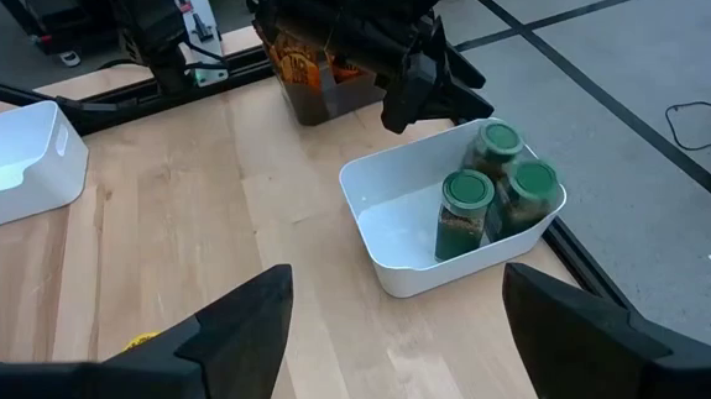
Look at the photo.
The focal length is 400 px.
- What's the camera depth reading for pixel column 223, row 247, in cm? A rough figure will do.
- 48 centimeters
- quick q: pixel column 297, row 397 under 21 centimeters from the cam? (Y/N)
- N
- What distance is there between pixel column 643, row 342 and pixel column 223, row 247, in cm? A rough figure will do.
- 46 centimeters
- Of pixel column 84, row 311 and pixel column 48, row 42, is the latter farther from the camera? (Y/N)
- Y
